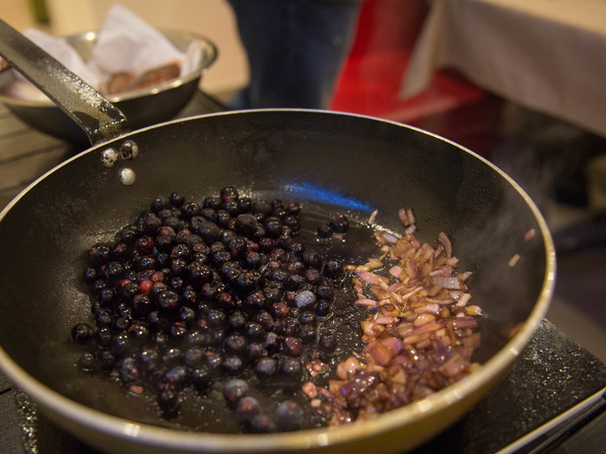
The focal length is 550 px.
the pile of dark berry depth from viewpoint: 30.5 centimeters
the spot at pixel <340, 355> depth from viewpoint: 28.0 centimeters
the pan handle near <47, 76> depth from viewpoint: 33.3 centimeters
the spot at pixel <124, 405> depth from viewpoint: 25.8 centimeters
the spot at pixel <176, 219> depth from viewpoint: 35.3 centimeters
